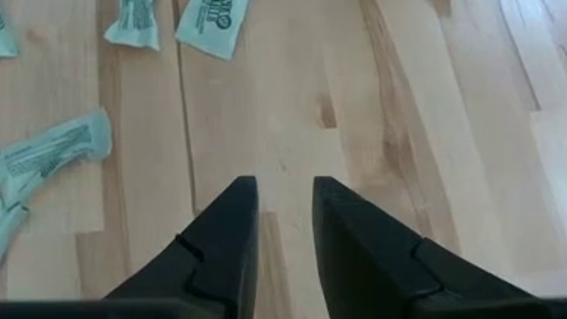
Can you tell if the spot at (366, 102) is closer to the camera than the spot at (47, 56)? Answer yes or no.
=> no
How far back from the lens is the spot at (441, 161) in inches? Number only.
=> 11.8
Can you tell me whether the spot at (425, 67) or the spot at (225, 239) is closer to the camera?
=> spot at (225, 239)
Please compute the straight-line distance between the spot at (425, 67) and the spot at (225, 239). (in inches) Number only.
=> 10.6
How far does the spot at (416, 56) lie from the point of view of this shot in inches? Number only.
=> 12.4
